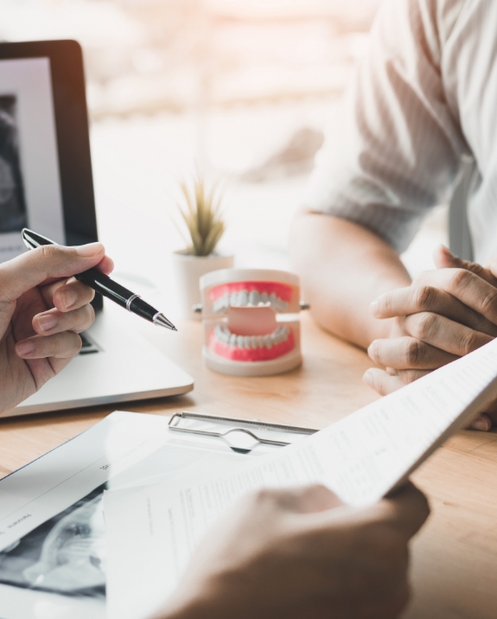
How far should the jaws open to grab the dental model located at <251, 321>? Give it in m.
0.082
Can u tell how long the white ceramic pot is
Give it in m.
0.069
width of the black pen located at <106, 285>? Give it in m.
0.013
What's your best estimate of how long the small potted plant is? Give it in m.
0.137
